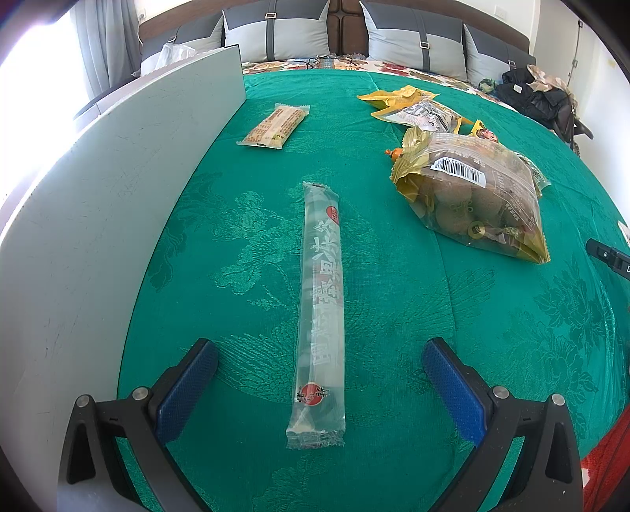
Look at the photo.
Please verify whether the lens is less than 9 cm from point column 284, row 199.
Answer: Nope.
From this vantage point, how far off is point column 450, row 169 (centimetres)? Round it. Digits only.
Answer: 11
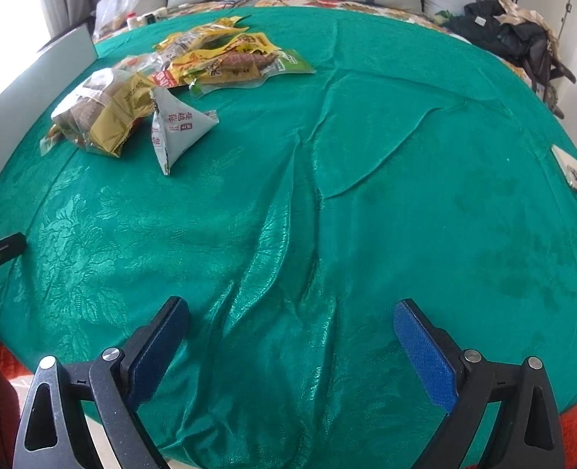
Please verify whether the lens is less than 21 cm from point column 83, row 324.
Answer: Yep.
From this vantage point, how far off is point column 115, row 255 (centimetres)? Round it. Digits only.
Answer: 13
